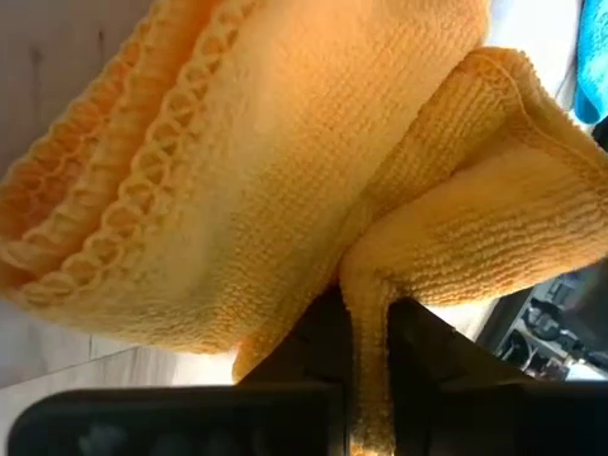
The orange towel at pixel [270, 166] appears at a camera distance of 9 cm.
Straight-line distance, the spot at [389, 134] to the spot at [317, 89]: 2 cm.
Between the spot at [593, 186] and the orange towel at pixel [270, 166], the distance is 8 cm.
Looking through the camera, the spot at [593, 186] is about 9 cm away.
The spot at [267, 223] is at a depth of 9 cm.
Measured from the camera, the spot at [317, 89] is 9 cm away.
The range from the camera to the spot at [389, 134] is 9 cm.
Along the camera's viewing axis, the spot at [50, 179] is 7 cm out.
